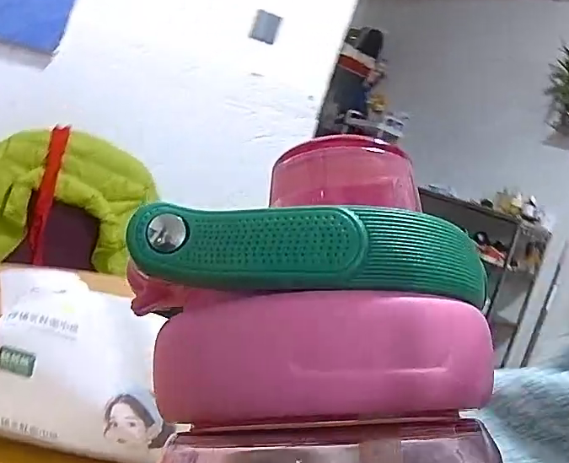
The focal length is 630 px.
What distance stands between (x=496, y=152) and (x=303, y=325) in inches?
128.83

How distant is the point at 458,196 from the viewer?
3.150m

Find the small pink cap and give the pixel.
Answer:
(346, 173)

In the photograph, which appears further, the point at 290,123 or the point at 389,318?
the point at 290,123

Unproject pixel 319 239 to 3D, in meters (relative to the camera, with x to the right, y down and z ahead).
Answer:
(0.006, 0.001, 0.103)

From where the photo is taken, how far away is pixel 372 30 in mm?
3969

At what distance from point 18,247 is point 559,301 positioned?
2.352 metres

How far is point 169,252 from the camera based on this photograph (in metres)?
0.107

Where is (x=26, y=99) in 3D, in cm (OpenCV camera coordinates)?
(-62.1, -34.2, 141.8)

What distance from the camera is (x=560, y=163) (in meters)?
2.856

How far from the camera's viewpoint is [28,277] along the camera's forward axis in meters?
0.466

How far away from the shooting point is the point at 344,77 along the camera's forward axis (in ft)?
12.786

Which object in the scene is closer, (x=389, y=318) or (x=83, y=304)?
(x=389, y=318)

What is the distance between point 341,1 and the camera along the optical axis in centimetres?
185.3

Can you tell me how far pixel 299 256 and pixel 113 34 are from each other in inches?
61.05

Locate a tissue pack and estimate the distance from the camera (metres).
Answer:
(72, 379), 0.315 metres

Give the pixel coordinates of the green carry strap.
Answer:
(303,253)

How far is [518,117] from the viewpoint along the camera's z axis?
308.1cm

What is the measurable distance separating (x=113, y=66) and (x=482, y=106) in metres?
2.317

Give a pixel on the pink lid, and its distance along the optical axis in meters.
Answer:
(324, 363), 0.099 meters

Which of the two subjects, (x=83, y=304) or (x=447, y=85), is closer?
(x=83, y=304)
